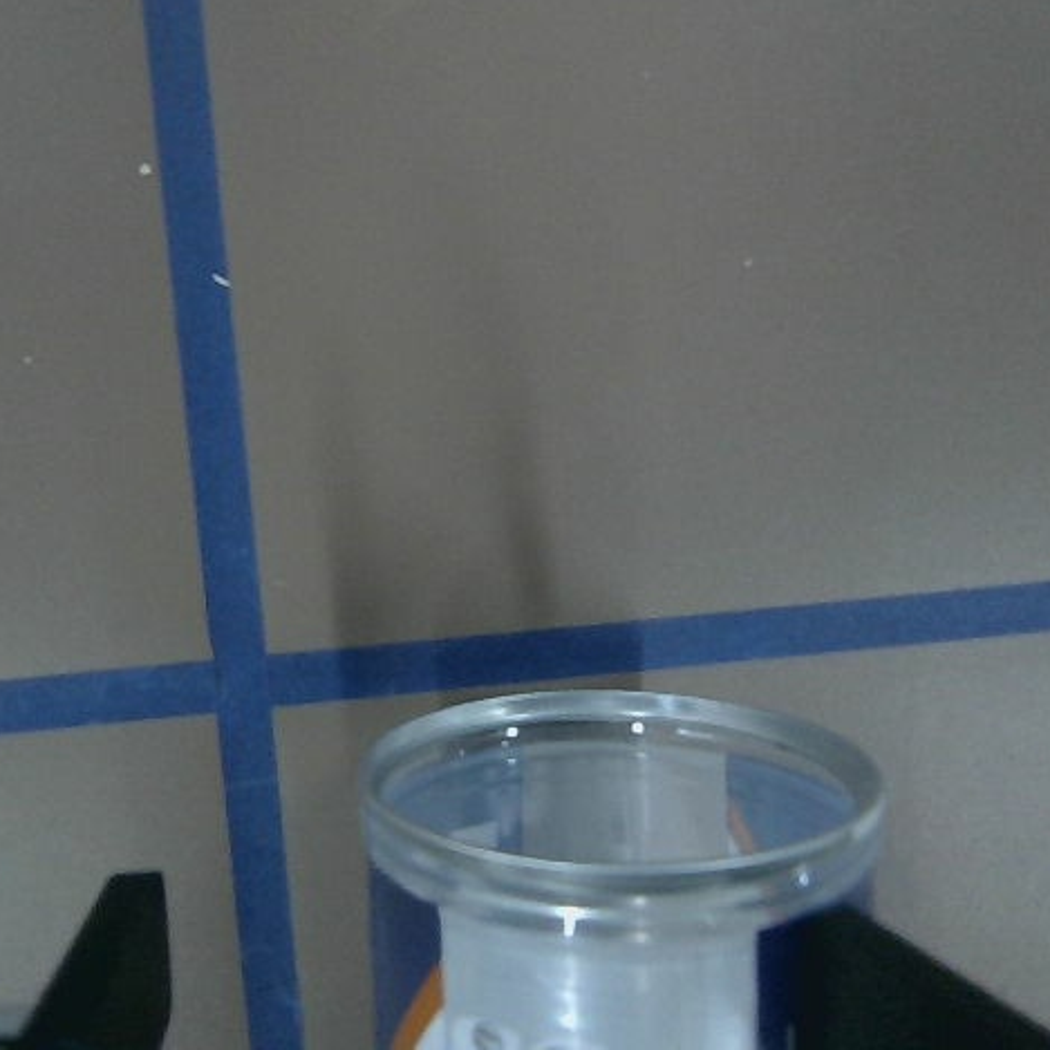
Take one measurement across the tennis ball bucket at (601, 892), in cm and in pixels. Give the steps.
Real size: about 8.0 cm
Opposite edges: (372, 870), (869, 870)
Apparent size = 869 - 372 = 497 px
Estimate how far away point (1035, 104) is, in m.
0.192
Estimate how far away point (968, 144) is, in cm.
19.2
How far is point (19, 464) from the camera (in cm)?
18.4
